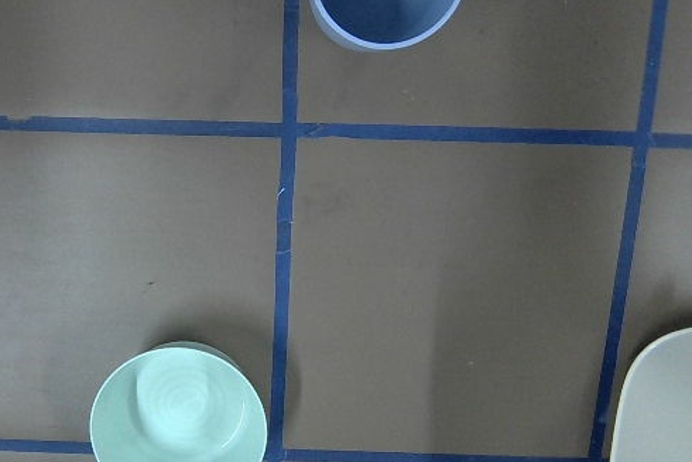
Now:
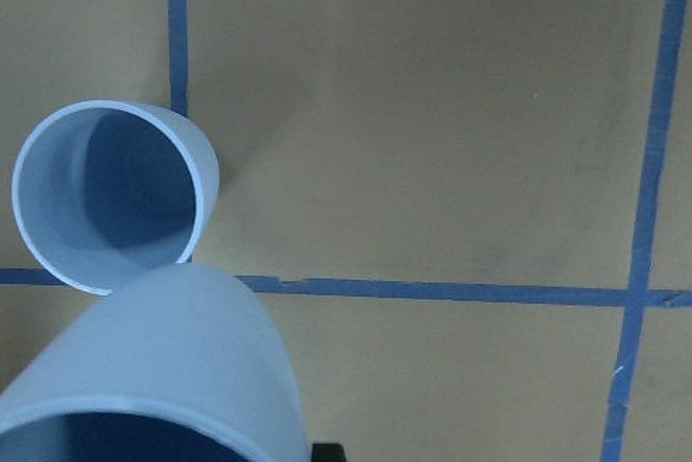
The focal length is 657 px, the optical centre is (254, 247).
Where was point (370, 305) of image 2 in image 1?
[83, 139]
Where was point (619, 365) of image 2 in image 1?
[281, 187]
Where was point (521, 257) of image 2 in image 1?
[199, 96]
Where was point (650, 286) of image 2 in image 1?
[298, 119]
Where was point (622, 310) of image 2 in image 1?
[279, 140]
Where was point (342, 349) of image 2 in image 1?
[63, 179]
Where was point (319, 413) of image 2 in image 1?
[48, 237]
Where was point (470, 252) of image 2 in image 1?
[159, 92]
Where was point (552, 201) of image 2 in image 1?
[218, 49]
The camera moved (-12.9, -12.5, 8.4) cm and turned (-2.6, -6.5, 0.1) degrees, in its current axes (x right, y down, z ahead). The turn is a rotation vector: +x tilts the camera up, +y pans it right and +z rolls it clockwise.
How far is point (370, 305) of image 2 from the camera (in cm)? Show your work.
Match in image 1: (83, 139)
Lens distortion: small
Corrected for the turn = (83, 139) rotated by (2.6, 6.5, -0.1) degrees = (159, 111)
Disparity in x = 159 − 370 = -211 px
Pixels from centre = 159 − 254 = -95 px
Depth = (focal length × move right − pixels from centre × move ahead) ÷ disparity = (657 × (-12.9) − (-95) × 8.4) ÷ (-211) = (-8475.3 − (-798)) ÷ (-211) = -7677.3 ÷ (-211) = 36.4 cm
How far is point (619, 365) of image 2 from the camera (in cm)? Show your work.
Match in image 1: (281, 187)
Lens distortion: small
Corrected for the turn = (281, 187) rotated by (2.6, 6.5, -0.1) degrees = (357, 156)
Disparity in x = 357 − 619 = -262 px
Pixels from centre = 357 − 254 = 103 px
Depth = (focal length × move right − pixels from centre × move ahead) ÷ disparity = (657 × (-12.9) − 103 × 8.4) ÷ (-262) = (-8475.3 − 865.2) ÷ (-262) = -9340.5 ÷ (-262) = 35.7 cm
